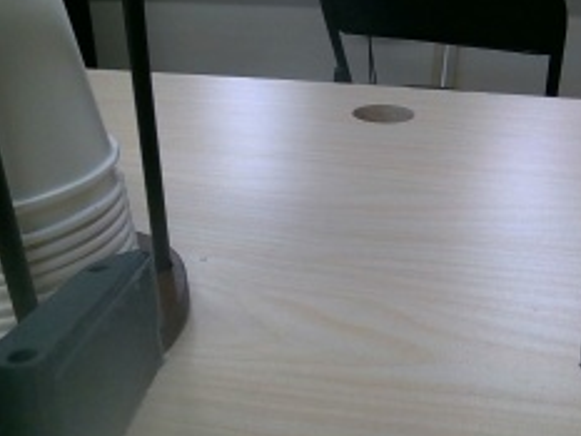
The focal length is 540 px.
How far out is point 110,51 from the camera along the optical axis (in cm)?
174.3

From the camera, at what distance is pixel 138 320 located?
9.5 centimetres

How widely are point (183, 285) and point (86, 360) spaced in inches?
5.45

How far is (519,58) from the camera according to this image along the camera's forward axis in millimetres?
1406

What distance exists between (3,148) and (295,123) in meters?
0.282

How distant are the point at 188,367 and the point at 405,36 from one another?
92.1cm

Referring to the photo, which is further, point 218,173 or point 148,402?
point 218,173

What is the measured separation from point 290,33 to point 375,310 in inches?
56.86

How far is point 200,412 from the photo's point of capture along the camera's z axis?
17.0 cm

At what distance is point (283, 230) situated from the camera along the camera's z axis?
0.271m

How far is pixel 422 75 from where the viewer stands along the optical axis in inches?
59.22

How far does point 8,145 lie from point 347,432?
0.417 ft

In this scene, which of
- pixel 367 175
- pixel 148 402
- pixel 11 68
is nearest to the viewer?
pixel 11 68

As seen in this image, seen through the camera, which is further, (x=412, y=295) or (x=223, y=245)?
(x=223, y=245)

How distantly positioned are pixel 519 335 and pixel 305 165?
0.598 feet

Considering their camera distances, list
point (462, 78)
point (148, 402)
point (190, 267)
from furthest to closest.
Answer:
point (462, 78)
point (190, 267)
point (148, 402)

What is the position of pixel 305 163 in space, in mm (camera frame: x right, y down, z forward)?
(10, -35, 348)

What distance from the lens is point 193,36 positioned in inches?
64.42

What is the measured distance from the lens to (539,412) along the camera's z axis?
163mm

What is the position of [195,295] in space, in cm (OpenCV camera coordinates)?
(-3.9, 3.2, 22.5)

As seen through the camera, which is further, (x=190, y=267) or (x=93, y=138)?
(x=190, y=267)

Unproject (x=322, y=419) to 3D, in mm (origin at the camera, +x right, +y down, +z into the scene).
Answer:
(10, 63, 165)

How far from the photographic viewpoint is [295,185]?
31.8 centimetres
